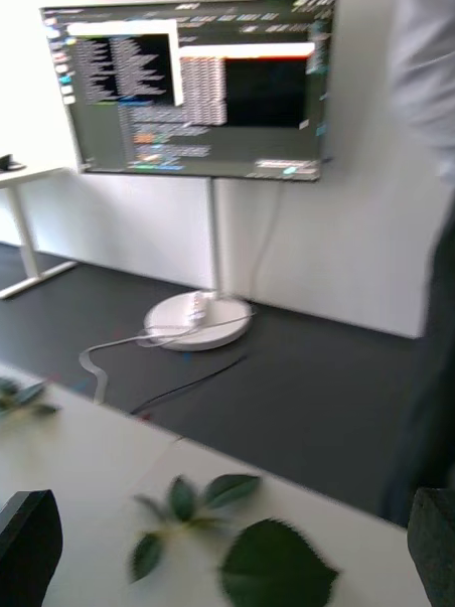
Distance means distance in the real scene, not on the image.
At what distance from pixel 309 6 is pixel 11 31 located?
1766 millimetres

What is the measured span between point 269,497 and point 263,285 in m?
1.882

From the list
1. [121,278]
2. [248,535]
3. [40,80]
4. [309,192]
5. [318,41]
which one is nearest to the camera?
[248,535]

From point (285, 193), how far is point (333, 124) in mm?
379

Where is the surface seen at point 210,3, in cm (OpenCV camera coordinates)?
(-5.8, -105.9, 138.7)

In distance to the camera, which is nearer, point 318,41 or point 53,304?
point 318,41

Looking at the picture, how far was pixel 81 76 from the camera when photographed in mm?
1613

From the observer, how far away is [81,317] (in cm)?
227.3

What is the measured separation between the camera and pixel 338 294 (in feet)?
6.815

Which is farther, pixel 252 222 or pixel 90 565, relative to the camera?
pixel 252 222

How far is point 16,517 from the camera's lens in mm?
95

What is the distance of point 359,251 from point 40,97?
6.649ft

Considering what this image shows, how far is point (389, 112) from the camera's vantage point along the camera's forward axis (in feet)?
5.130

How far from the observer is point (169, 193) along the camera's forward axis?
2.246 metres

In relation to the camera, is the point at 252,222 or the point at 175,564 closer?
the point at 175,564

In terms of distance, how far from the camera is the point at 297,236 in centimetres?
201.3

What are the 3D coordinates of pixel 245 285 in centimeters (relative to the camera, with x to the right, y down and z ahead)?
(10.4, -10.6, 233.5)

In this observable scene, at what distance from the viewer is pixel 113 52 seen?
5.058 ft

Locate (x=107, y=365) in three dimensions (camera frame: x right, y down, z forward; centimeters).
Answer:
(-57.0, 29.6, 186.9)

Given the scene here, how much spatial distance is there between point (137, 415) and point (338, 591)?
1341 mm

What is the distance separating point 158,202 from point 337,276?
1107 mm

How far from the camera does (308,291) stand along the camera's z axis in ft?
7.070

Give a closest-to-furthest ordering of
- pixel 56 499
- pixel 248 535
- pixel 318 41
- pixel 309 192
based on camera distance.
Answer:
pixel 248 535
pixel 56 499
pixel 318 41
pixel 309 192
